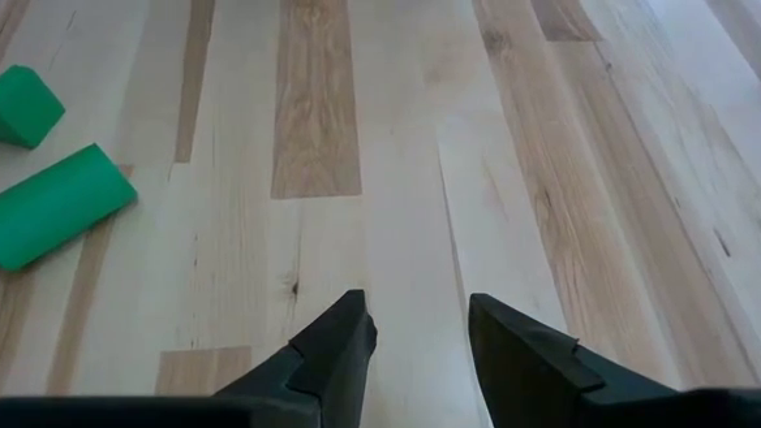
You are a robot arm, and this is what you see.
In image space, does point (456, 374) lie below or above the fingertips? below
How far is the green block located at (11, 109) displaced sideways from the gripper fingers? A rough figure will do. 19cm to the left
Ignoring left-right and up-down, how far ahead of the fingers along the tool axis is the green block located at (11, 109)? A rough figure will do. 12cm
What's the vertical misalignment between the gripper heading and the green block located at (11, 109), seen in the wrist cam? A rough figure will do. 4cm up
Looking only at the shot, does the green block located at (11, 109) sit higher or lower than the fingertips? higher
